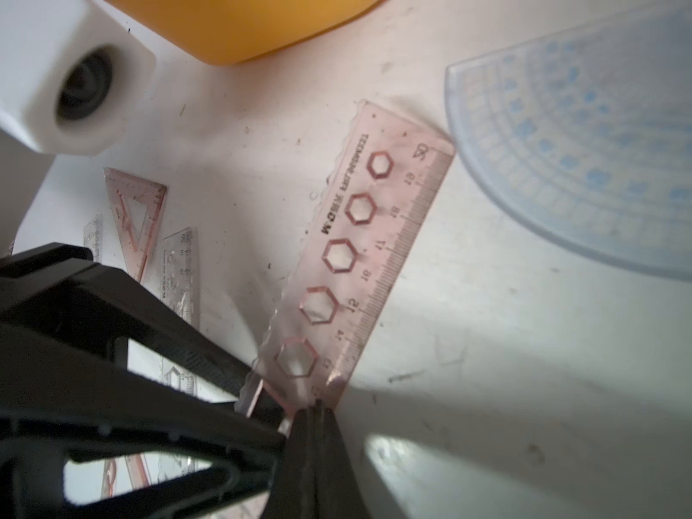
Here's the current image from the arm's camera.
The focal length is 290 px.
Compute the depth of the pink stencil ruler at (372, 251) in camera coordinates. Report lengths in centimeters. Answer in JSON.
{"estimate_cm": 9.5}
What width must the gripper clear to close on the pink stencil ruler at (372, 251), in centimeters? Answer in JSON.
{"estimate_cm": 3.5}
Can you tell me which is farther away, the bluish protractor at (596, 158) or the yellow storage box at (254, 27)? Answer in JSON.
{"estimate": "yellow storage box"}
